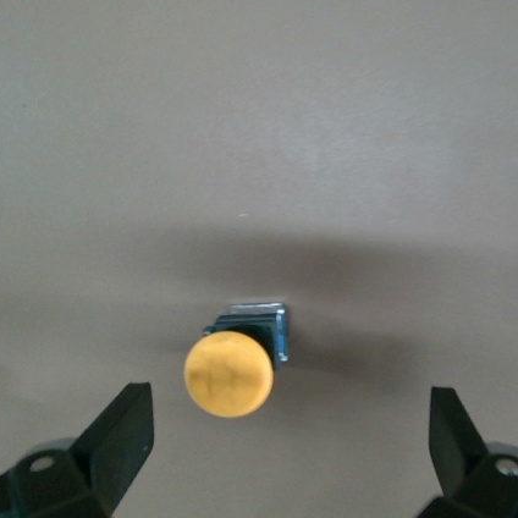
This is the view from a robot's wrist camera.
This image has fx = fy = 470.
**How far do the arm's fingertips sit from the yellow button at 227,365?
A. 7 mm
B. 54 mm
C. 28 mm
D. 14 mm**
B

